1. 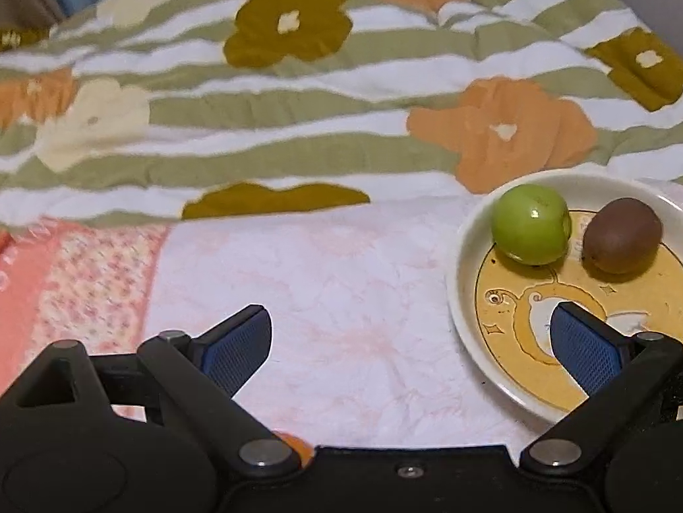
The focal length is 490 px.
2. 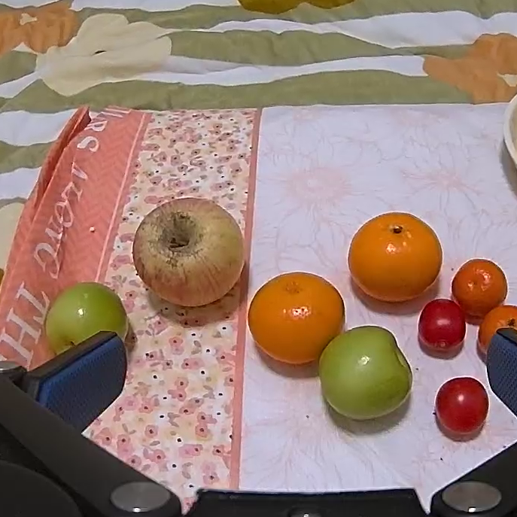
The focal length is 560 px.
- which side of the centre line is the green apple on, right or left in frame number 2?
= right
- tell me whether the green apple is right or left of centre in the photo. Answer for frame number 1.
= right
